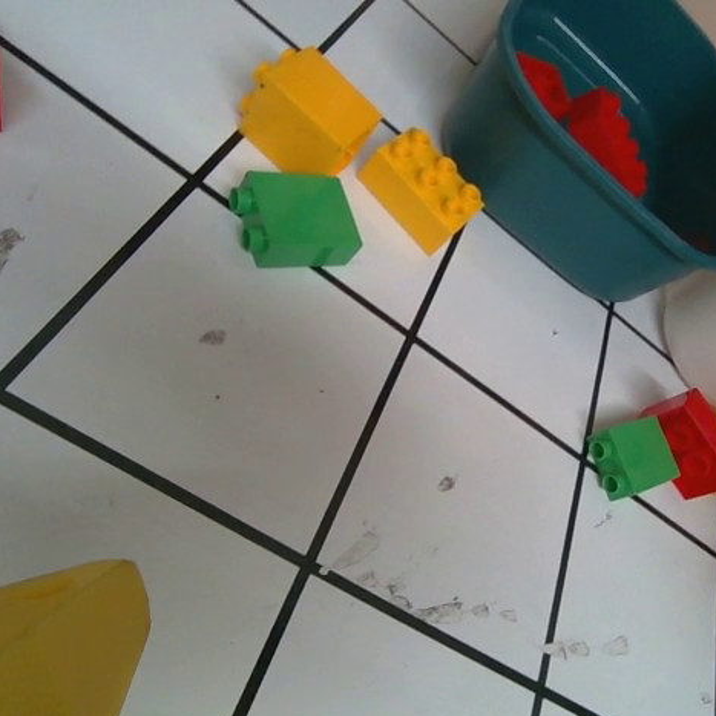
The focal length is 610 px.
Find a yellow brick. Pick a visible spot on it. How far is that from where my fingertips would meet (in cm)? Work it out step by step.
Where the fingertips would meet: at (444, 592), depth ≈ 9.4 cm
Yellow brick: at (307, 118), depth ≈ 22.2 cm
Forward = object depth - fingertip depth = 22.2 - 9.4 = 12.8 cm
Right of the fingertips ≈ -4.8 cm
Down from the fingertips ≈ -12.7 cm
Straight-line distance = √(forward² + right² + down²) = √(12.8² + (-4.8)² + (-12.7)²) = 18.7 cm
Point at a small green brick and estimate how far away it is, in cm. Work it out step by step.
Position in the image: (296, 218)
Edges: (241, 219), (353, 219)
Apparent size = 353 - 241 = 112 px
Actual size ≈ 4.1 cm
Depth = focal length × actual size / apparent size = 610 × 4.1 / 112 = 22.3 cm
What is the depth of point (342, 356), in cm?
22.6
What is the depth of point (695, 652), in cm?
27.1
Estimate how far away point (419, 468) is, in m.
0.226
